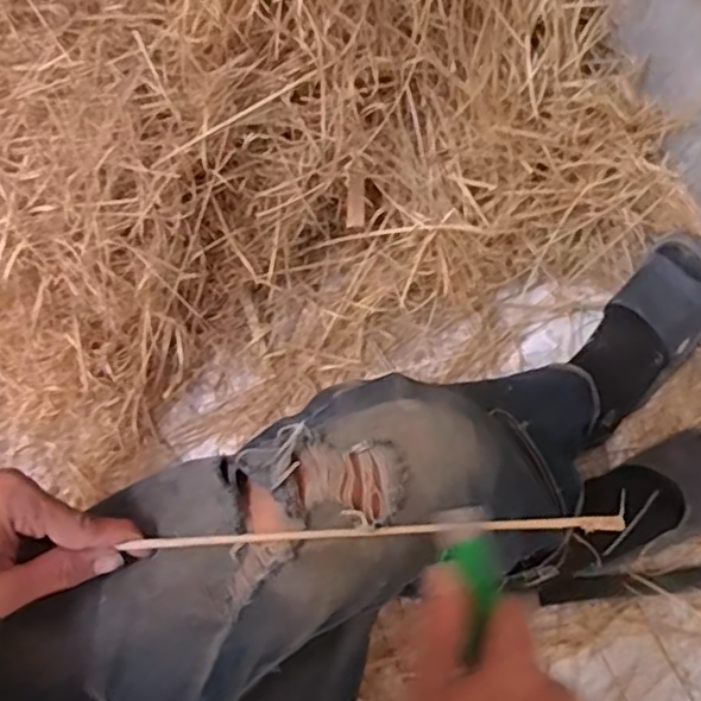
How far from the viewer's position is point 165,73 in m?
0.775

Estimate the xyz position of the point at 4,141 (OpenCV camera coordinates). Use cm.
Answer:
(-39.1, -23.6, 80.6)

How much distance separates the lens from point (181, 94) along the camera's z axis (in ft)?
2.580

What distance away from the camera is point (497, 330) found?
3.314 feet

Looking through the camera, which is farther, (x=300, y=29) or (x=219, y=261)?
(x=219, y=261)

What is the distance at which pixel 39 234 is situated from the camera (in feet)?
2.718

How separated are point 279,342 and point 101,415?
24.6 centimetres

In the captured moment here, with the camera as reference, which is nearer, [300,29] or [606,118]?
[300,29]

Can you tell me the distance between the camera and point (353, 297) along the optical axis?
97.5 centimetres

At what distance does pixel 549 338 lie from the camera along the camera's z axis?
3.318 feet

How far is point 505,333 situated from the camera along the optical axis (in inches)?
39.83

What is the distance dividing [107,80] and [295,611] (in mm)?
639

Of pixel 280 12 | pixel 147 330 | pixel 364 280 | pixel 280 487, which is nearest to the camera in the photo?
pixel 280 487

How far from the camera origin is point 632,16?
92.7 centimetres

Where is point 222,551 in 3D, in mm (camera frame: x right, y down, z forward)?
(-73, 116, 410)

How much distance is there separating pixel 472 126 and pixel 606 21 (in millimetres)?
228

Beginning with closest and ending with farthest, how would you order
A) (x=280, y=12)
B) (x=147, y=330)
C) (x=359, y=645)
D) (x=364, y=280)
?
1. (x=359, y=645)
2. (x=280, y=12)
3. (x=147, y=330)
4. (x=364, y=280)

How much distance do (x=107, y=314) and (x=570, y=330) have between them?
2.067 feet

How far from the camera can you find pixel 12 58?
0.822 m

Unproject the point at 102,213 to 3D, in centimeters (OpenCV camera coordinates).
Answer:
(-27.9, -15.5, 80.5)

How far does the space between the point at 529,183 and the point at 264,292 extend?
1.267 feet

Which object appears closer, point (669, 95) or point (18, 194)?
point (18, 194)

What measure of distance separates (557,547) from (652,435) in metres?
0.338
